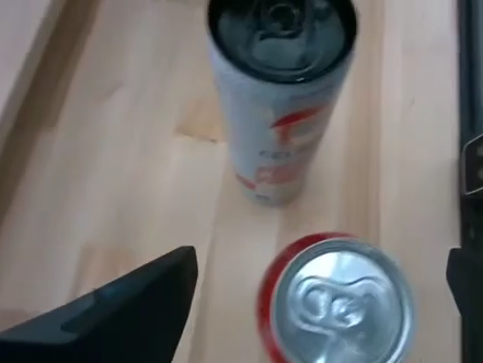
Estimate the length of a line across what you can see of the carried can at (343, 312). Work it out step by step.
Physical span ≈ 6.2 cm
Opposite edges: (256, 312), (413, 312)
Span in pixels = 413 - 256 = 157 px
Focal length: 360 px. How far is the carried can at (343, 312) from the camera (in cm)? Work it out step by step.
Distance = focal length × physical span / span in pixels = 360 × 6.2 / 157 = 14.2 cm
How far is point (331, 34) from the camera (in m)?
0.126
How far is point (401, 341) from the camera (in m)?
0.134
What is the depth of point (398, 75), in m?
0.308
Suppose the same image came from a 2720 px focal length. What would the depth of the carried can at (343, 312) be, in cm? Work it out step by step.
Distance = focal length × physical span / span in pixels = 2720 × 6.2 / 157 = 107.4 cm
